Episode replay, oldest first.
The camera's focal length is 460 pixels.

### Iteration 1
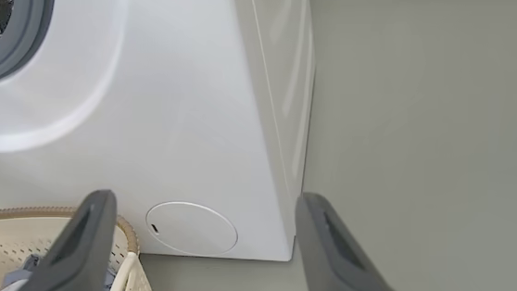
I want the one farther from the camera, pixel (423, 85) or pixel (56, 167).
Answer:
pixel (423, 85)
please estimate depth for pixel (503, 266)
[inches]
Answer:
20.0

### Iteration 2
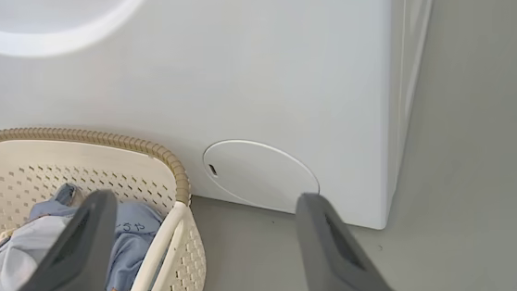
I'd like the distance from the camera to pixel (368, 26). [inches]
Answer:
9.9
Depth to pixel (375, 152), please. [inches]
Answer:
13.0
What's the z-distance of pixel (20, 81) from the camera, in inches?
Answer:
15.9

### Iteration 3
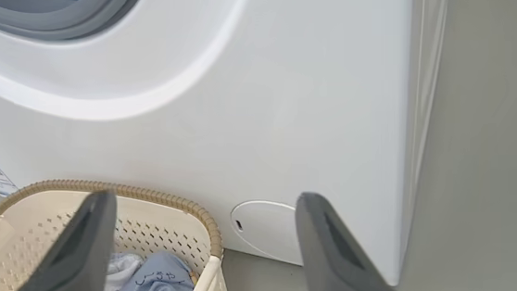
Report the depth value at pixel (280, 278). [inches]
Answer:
19.8
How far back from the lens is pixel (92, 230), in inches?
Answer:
3.4

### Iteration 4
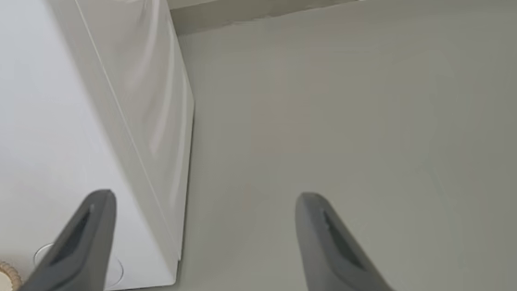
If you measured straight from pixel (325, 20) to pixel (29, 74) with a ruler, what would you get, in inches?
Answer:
31.3
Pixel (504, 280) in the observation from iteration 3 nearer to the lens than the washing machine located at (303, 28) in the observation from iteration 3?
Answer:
no

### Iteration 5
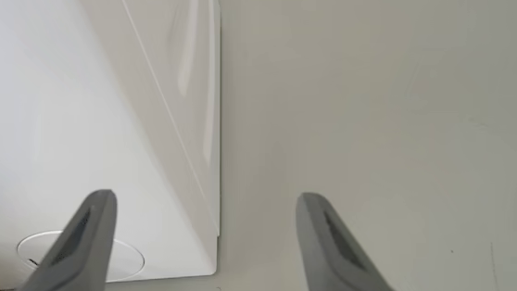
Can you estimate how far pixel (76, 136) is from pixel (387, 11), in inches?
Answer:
19.2
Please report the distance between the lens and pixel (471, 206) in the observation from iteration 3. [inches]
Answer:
20.8
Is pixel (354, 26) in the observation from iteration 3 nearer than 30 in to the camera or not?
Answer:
yes
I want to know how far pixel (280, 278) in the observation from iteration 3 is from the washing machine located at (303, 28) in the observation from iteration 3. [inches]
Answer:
12.1
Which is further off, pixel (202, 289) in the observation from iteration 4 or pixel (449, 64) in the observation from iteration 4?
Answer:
pixel (449, 64) in the observation from iteration 4
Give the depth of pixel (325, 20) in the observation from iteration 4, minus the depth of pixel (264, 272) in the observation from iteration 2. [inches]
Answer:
24.0
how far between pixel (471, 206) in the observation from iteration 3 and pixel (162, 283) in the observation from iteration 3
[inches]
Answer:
13.1
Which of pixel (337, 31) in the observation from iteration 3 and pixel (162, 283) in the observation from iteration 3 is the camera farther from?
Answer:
pixel (162, 283) in the observation from iteration 3
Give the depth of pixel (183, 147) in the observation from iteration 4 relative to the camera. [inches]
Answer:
27.7
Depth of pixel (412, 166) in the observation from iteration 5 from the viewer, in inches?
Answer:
18.5
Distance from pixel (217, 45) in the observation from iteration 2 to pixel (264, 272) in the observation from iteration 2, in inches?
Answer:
8.9
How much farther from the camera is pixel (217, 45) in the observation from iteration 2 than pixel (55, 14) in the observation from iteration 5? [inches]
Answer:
4.3
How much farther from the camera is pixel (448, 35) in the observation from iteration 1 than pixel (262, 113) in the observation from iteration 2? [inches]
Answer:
19.3
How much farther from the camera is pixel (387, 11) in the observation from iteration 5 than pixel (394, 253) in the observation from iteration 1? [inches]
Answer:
3.3
